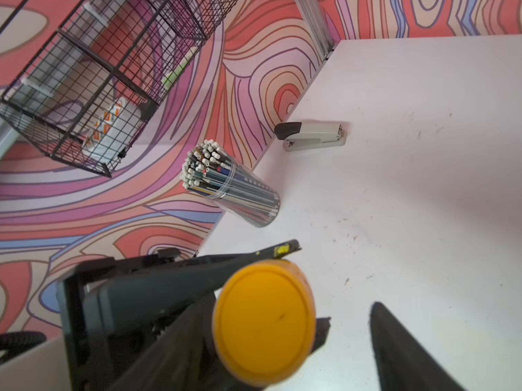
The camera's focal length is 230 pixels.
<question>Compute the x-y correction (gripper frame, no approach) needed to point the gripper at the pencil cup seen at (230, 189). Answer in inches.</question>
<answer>You'd move 3.9 inches left and 3.6 inches down.</answer>
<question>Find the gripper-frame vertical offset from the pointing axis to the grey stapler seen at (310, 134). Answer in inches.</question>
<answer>Shift 1.5 inches down.</answer>
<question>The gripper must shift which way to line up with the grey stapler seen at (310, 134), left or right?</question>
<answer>Right for the grey stapler seen at (310, 134).</answer>
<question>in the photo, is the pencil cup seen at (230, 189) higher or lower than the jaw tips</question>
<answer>In the photo, the pencil cup seen at (230, 189) appears higher than the jaw tips.</answer>
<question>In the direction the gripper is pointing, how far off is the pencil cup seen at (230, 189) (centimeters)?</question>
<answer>About 28.2 centimeters along the axis.</answer>
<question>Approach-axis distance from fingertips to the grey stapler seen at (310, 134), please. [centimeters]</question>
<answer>Close to 40.3 centimeters.</answer>
